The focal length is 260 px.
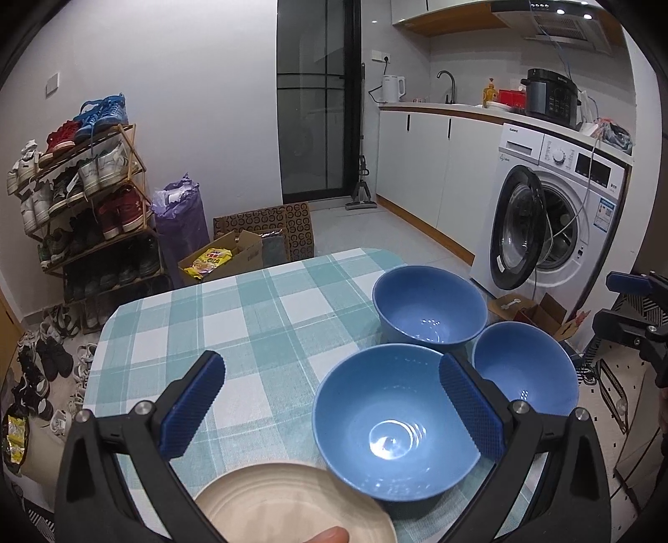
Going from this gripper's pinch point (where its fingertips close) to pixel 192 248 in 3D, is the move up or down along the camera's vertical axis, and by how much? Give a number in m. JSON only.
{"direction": "up", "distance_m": 0.148}

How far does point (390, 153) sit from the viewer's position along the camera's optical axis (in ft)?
5.862

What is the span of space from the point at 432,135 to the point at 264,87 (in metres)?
1.028

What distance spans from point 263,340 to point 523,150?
1150 mm

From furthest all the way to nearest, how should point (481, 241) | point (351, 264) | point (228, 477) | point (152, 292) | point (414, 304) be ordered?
point (481, 241) → point (152, 292) → point (351, 264) → point (414, 304) → point (228, 477)

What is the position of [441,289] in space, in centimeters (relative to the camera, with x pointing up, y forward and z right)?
(-1.9, 39.6, 17.9)

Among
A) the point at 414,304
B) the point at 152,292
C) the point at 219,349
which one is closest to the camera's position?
the point at 219,349

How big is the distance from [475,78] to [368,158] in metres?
1.147

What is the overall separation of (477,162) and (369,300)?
3.738 ft

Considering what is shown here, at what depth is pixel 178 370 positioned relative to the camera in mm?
324

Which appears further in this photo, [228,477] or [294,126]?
[294,126]

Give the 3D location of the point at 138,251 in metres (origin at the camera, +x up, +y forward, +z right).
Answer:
(0.120, 0.925, -0.885)

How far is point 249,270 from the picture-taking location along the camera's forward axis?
977 mm

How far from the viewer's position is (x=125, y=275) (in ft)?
2.763

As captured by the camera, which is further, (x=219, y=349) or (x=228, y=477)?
(x=219, y=349)

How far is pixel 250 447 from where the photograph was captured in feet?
0.795

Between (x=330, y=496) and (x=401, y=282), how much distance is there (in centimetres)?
32.1

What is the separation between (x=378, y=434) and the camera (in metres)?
0.252

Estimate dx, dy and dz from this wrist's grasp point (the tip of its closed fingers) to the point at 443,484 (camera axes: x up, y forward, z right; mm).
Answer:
(-143, 20, 95)

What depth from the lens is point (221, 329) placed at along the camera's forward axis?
402 mm

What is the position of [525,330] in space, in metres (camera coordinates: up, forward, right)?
(-0.074, 0.280, 0.271)

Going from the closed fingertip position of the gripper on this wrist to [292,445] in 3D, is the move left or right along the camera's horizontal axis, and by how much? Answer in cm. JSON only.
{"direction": "left", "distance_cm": 4.6}

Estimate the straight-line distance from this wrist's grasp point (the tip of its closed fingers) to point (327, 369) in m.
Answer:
0.234

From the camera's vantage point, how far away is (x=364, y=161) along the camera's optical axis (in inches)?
75.32

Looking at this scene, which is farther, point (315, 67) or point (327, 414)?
point (315, 67)

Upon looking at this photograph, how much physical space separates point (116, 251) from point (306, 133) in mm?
1491

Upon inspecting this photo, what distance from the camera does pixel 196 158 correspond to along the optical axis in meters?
0.952
